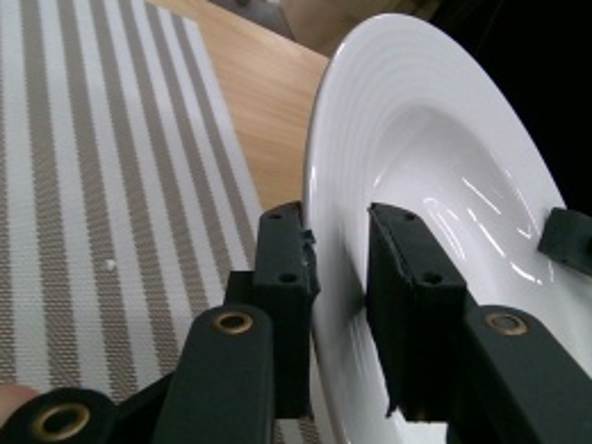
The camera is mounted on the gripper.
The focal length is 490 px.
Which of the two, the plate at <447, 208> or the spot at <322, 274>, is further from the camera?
The plate at <447, 208>.
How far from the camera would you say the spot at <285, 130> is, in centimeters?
40.0 centimeters.
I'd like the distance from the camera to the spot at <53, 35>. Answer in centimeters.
28.9 centimeters.
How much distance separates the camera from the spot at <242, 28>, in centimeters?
45.6 centimeters.
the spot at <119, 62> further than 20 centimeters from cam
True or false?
True.
